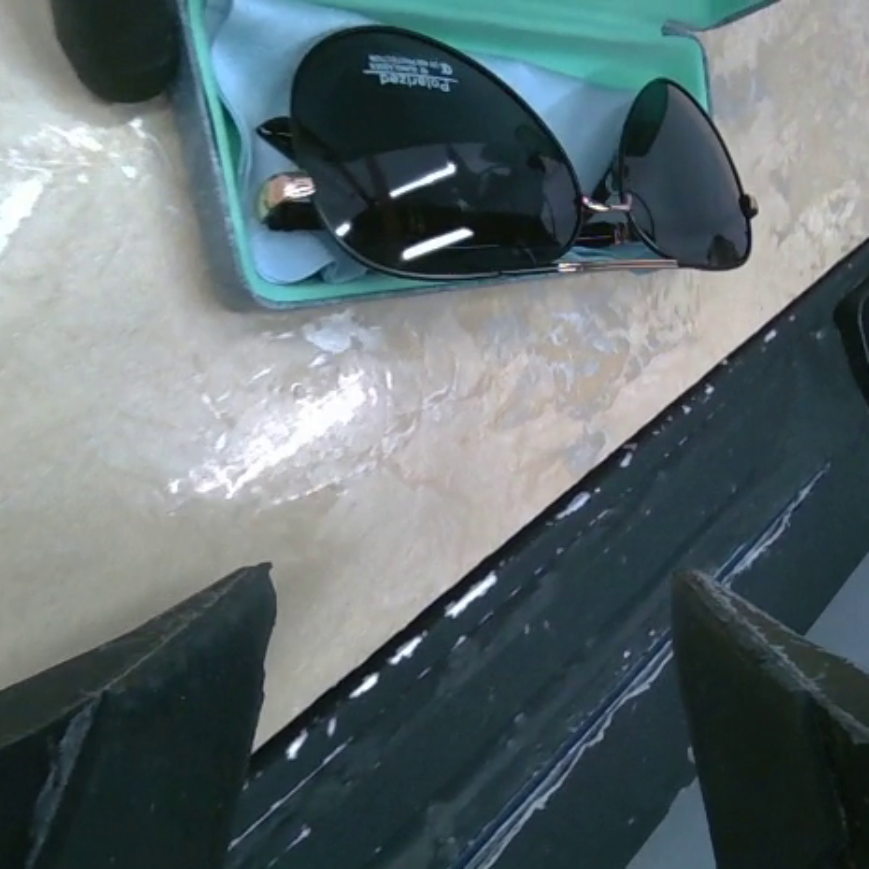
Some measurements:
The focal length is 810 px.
- closest to claw, the green case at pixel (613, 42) or the light blue cloth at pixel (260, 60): light blue cloth
